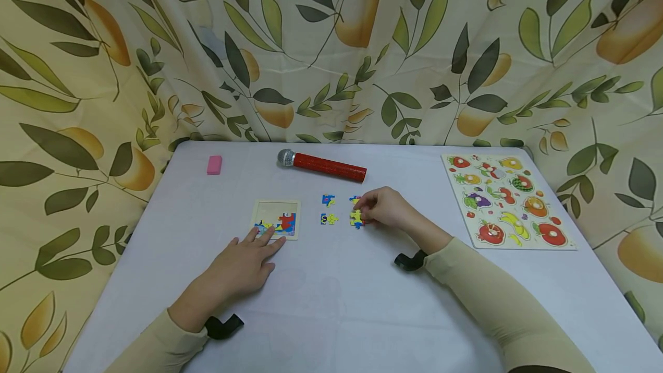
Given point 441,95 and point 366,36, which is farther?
point 441,95

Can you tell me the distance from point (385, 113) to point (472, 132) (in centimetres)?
25.7

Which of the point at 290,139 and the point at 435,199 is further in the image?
the point at 290,139

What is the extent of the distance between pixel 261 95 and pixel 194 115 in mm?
206

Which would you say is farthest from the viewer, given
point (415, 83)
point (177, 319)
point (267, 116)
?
point (267, 116)

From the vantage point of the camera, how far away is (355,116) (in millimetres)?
633

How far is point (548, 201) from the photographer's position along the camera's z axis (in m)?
0.631

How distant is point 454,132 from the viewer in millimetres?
704

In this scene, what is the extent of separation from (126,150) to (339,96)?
0.475 meters

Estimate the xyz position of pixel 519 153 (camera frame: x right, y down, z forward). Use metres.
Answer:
(0.532, -0.105, 0.732)

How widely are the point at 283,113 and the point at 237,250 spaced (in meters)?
0.376

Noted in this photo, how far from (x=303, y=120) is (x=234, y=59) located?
0.213m

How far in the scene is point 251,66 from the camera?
0.523 m

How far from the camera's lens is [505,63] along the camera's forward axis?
0.538 meters

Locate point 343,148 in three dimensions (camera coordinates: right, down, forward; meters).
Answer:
(0.032, -0.118, 0.706)

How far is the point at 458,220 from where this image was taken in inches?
22.99

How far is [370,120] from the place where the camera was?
66.4 centimetres

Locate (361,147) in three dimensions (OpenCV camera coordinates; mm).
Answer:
(84, -124, 719)

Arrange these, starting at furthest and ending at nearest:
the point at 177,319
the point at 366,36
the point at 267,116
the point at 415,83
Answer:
the point at 267,116, the point at 415,83, the point at 366,36, the point at 177,319

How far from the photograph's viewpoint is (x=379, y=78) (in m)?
0.563

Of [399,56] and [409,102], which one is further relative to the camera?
[409,102]

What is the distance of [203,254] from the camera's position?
504mm

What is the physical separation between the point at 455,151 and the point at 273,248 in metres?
0.574
